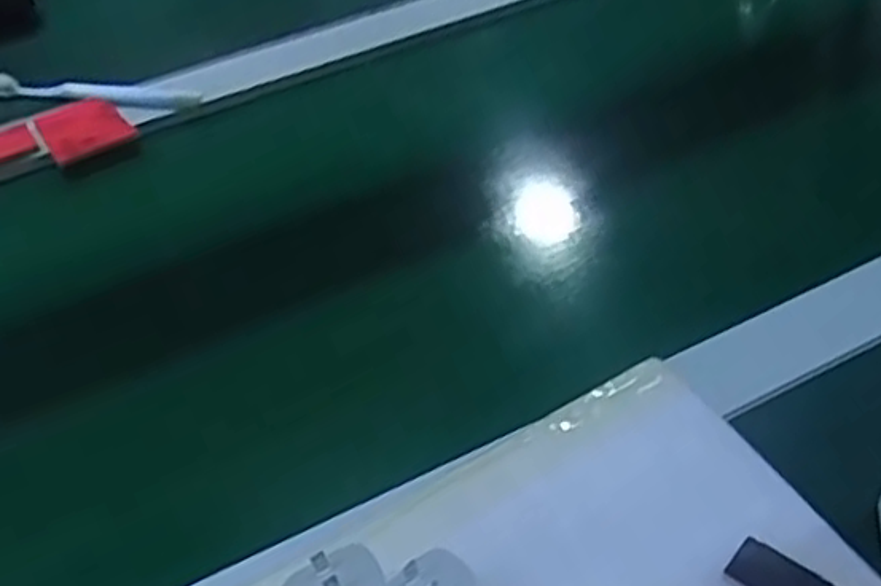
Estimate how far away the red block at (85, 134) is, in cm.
71.5
